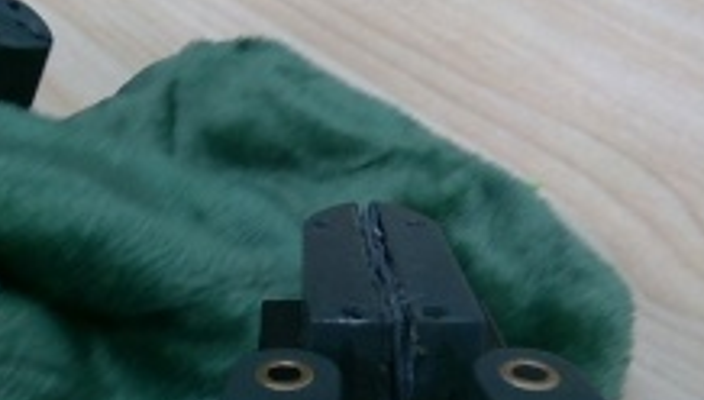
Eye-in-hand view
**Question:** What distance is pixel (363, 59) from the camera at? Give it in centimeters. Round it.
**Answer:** 26 centimetres

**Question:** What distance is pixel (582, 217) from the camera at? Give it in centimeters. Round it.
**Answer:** 20 centimetres

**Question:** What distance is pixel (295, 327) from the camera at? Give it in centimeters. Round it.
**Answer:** 9 centimetres

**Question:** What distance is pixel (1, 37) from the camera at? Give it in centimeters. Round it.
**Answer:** 14 centimetres

